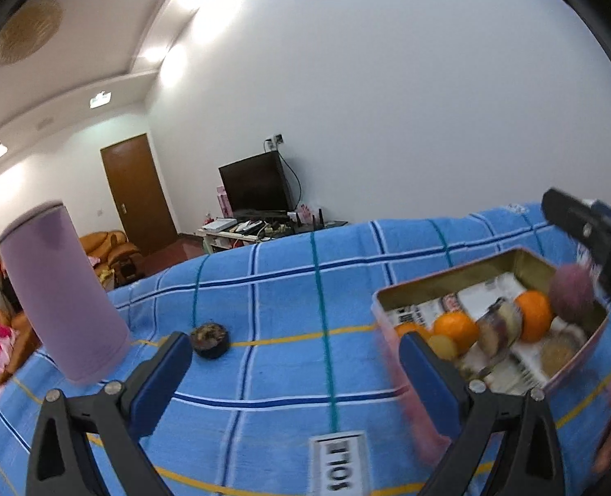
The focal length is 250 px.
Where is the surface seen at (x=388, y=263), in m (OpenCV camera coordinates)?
(0.093, 0.016, 0.272)

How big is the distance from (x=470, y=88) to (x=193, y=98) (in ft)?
8.457

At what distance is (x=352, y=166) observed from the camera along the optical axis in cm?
140.3

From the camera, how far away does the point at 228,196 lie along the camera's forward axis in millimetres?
2159

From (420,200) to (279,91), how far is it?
116.5 cm

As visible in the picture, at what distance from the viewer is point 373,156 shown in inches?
50.57

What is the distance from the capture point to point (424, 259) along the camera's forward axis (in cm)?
26.4

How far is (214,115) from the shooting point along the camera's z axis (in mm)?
2070

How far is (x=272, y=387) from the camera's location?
0.186 m

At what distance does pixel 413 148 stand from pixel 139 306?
1.273 m

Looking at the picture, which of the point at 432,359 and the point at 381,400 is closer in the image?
the point at 432,359

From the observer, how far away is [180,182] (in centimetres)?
326.9

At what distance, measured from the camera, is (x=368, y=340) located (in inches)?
8.55

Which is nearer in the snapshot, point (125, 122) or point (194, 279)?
point (194, 279)

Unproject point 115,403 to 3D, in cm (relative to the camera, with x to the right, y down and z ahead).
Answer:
(-5.7, 4.6, 4.8)

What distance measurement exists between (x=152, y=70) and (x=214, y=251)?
2942 millimetres

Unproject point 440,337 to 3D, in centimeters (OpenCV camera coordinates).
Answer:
(9.5, 6.1, 14.9)

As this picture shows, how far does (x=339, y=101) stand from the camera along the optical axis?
1.255 m

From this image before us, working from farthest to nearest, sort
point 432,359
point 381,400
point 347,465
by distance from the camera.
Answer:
point 381,400
point 347,465
point 432,359

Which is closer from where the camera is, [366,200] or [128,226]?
[366,200]

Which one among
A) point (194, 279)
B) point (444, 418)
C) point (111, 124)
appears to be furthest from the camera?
point (111, 124)

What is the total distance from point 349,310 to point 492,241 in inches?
7.96

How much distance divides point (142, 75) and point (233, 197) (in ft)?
8.802
